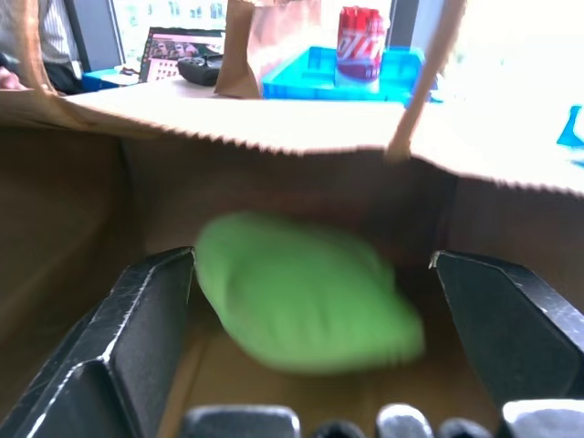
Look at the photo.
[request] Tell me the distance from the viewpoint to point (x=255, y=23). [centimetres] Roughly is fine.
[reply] 55 centimetres
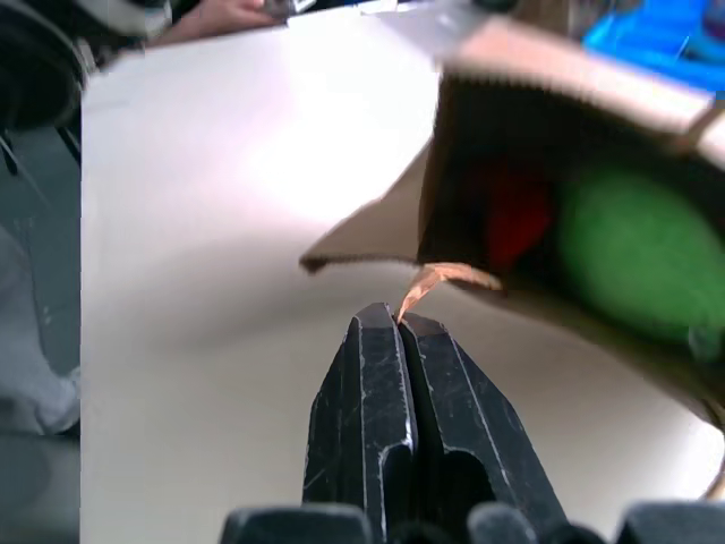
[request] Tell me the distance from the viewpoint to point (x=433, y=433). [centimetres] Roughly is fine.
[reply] 6 centimetres
